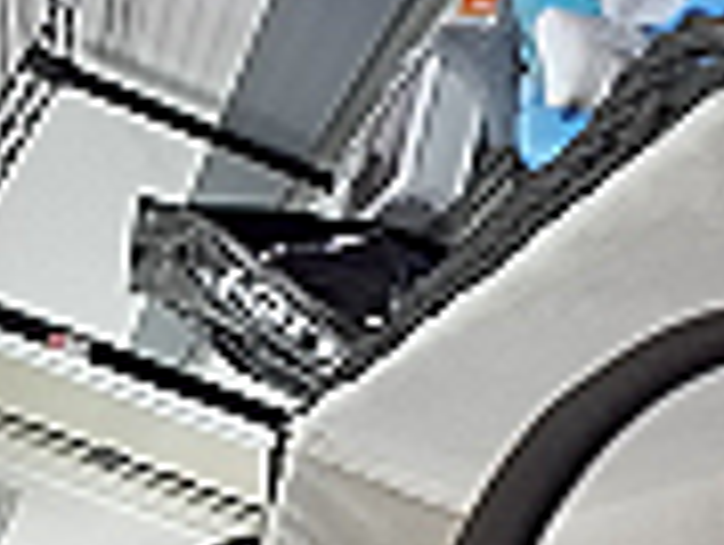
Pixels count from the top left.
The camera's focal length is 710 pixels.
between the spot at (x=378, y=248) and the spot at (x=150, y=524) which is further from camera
spot at (x=150, y=524)

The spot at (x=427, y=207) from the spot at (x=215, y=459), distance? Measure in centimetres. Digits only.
259.5

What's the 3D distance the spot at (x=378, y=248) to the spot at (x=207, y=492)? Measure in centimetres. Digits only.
271.7

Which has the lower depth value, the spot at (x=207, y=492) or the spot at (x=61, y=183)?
spot at (x=61, y=183)

